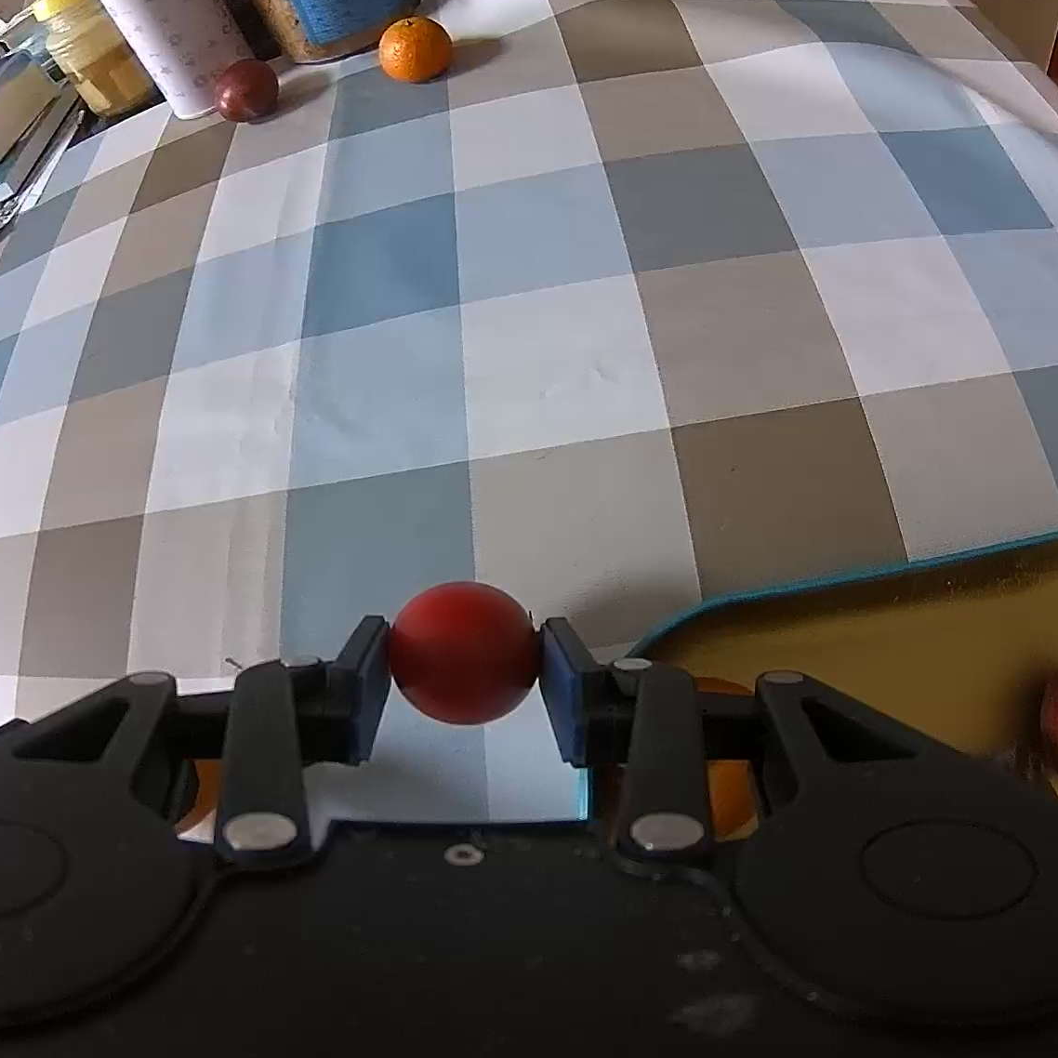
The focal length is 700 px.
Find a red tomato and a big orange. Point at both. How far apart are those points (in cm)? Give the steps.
Red tomato: pixel (462, 644), depth ≈ 12.9 cm
Big orange: pixel (416, 48), depth ≈ 31.0 cm
Offset across the image ≈ 24.8 cm
Depth offset = 31.0 - 12.9 = 18.1 cm
Straight-line distance = √(offset across the image² + depth offset²) = √(24.8² + 18.1²) = 30.7 cm
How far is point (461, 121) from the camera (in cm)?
30.4
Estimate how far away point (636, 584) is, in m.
0.192
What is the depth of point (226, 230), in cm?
31.2
